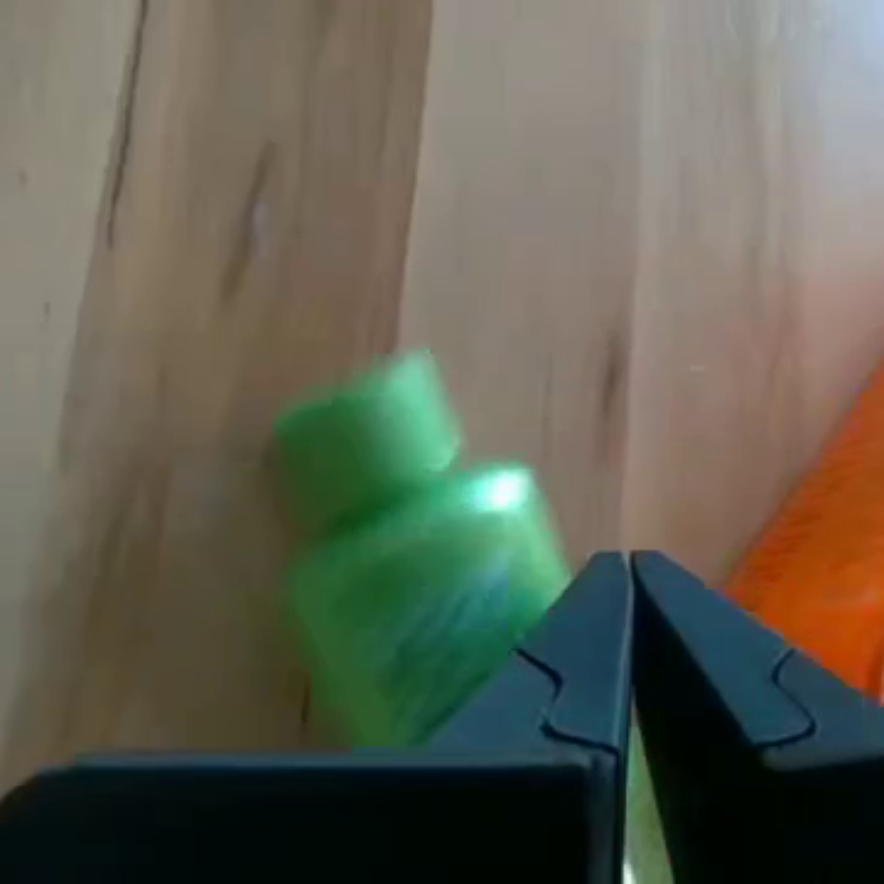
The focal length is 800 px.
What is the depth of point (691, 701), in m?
0.073
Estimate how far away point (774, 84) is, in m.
0.176
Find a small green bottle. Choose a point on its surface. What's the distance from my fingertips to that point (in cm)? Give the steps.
Where the fingertips would meet: at (640, 575), depth: about 10.9 cm
Small green bottle: at (430, 575), depth: about 10.5 cm
Ahead = object depth - fingertip depth = 10.5 - 10.9 = -0.4 cm
Right of the fingertips: about -2.8 cm
Down from the fingertips: about -0.1 cm
Total distance = sqrt(ahead^2 + right^2 + down^2) = sqrt((-0.4)^2 + (-2.8)^2 + (-0.1)^2) = 2.8 cm
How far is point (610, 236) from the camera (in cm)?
14.9
